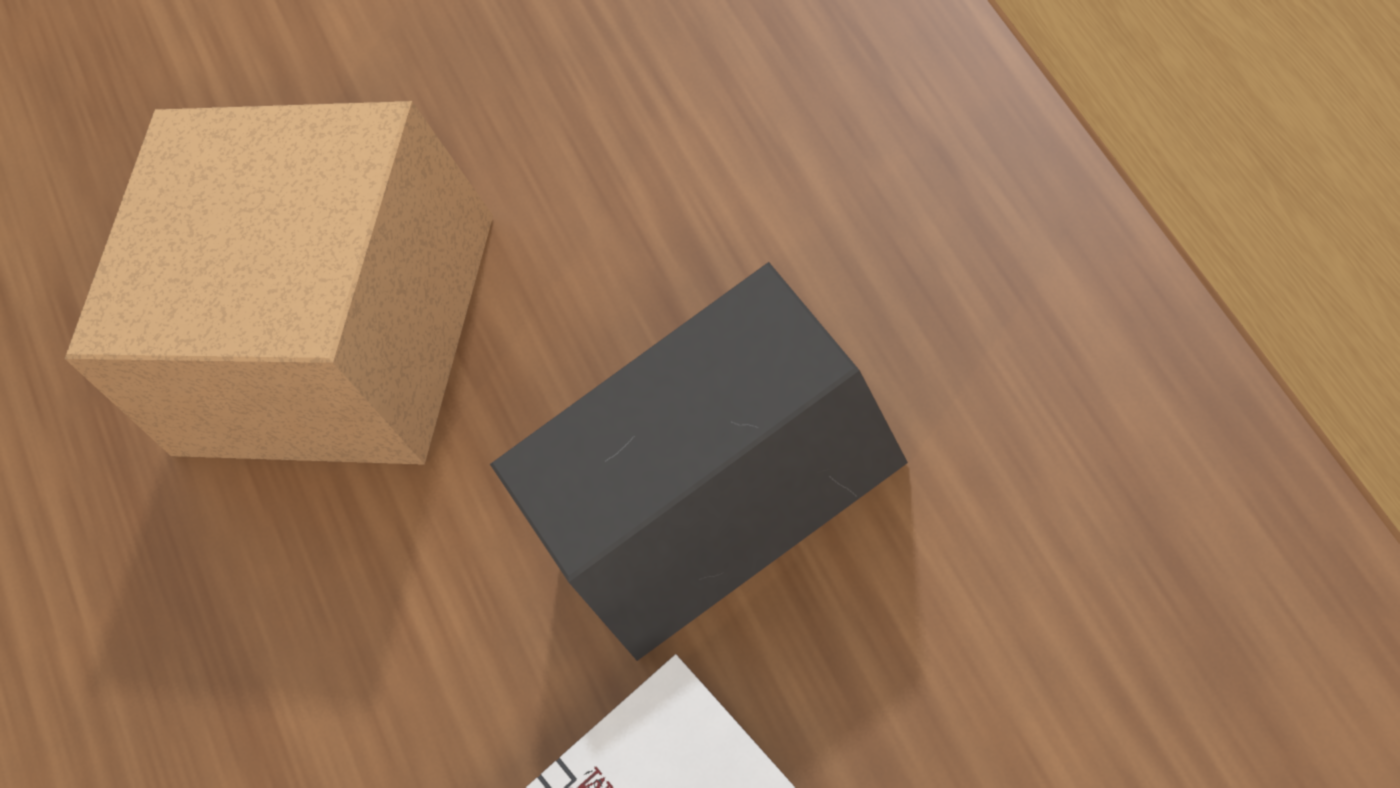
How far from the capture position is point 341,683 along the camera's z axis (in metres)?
0.529

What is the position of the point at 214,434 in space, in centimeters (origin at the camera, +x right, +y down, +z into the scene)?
(-11.9, 1.0, 56.0)

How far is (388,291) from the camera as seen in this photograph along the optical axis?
1.750 feet

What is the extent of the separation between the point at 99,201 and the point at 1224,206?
85.4 centimetres

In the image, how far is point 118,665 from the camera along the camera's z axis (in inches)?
21.74

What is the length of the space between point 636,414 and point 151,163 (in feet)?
0.503

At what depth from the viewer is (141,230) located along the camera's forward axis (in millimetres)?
549

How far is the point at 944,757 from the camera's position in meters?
0.473

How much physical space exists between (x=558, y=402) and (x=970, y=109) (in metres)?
0.122

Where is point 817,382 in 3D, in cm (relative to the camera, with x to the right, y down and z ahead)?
(2.4, -0.2, 47.6)

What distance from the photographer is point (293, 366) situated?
1.694ft

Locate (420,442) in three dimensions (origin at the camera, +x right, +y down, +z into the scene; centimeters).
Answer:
(-6.7, 1.2, 54.9)

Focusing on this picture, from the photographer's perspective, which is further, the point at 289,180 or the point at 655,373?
the point at 289,180

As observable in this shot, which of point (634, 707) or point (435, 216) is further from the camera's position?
point (435, 216)

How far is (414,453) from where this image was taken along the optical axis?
0.547m

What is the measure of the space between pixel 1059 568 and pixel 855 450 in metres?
0.050

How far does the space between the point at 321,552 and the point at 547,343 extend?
0.243ft

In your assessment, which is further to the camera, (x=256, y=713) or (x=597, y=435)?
(x=256, y=713)

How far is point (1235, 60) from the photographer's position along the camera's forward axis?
138.8cm

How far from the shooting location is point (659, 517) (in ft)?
1.552

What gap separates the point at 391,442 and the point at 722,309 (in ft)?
0.322
